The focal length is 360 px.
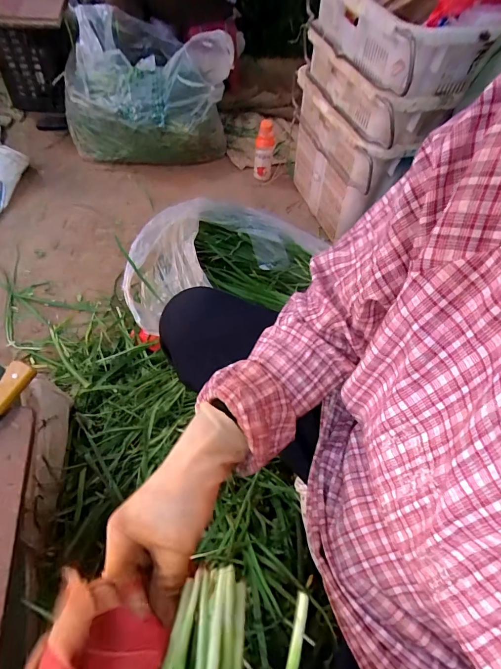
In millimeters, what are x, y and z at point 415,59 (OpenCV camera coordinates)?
(315, -524, 683)

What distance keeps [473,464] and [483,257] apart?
0.119 meters

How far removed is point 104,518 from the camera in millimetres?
546

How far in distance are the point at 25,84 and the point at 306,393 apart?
5.145 feet

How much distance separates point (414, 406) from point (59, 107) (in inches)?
62.08

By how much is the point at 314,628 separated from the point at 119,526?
35.2cm

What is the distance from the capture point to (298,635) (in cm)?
22.1

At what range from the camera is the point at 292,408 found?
34.0 centimetres

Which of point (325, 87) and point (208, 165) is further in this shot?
point (208, 165)

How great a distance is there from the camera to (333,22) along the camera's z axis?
0.861 m

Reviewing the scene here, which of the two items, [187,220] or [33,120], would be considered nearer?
[187,220]

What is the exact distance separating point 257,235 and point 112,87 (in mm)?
740

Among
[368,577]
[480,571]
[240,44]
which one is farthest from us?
[240,44]

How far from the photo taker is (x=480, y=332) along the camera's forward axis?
218 mm

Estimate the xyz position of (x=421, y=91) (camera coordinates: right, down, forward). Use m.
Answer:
(0.358, -0.508, 0.749)

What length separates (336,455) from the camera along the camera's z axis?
1.259 ft

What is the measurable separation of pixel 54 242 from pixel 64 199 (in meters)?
0.177

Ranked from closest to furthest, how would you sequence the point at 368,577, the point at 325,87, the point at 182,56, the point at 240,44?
the point at 368,577
the point at 325,87
the point at 182,56
the point at 240,44

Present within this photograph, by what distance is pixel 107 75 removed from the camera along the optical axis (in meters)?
1.121

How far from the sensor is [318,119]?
0.980m

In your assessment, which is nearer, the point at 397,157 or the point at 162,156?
the point at 397,157

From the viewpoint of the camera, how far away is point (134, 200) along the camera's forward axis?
114.7 centimetres

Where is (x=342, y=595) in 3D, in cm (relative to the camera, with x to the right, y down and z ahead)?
(8.1, 22.9, 31.5)
